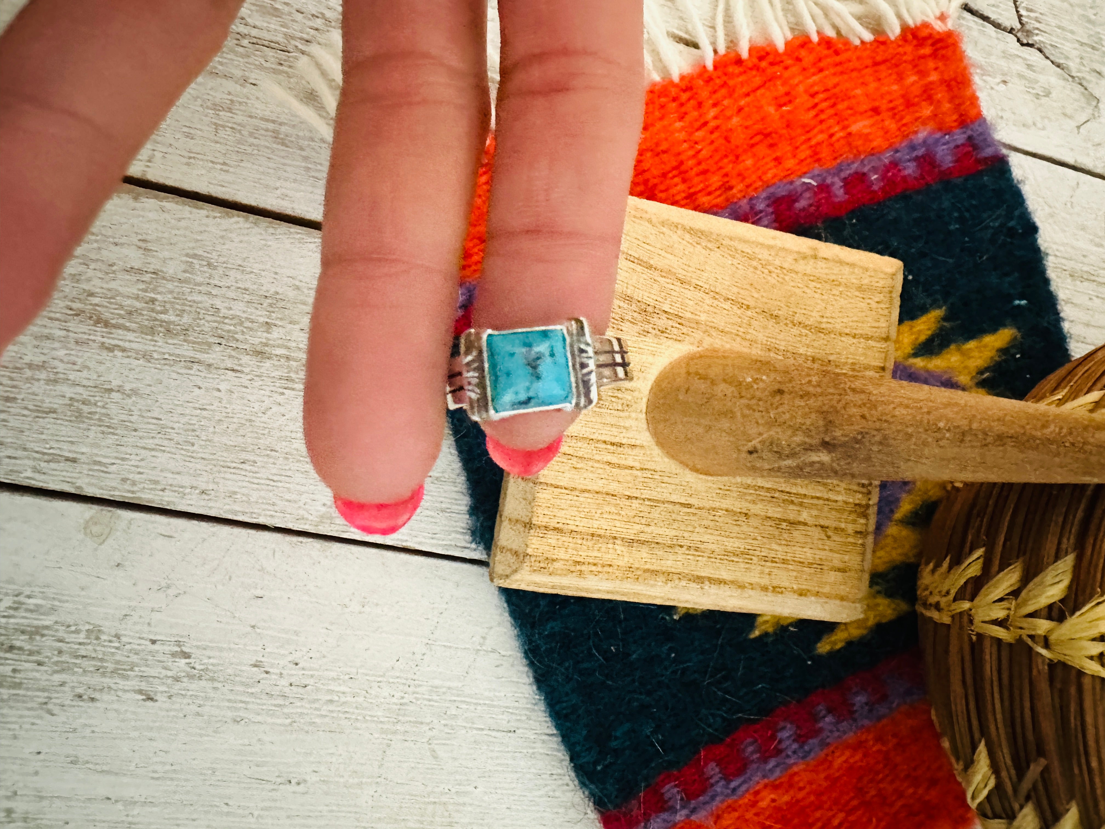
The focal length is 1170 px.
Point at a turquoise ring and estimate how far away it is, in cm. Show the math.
Position in the image: (532, 370)
Edges: (445, 384), (627, 357)
Size in the image = sqrt((627 - 445)**2 + (384 - 357)**2) = 184 px
Real size ~ 1.9 cm
Distance from the camera = focal length * real size / size in the image = 1170 * 1.9 / 184 = 12.1 cm
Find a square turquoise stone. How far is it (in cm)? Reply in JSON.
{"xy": [528, 370], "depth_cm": 12.0}
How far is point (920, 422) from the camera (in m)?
0.132
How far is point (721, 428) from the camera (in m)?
0.143
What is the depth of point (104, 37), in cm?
12.0
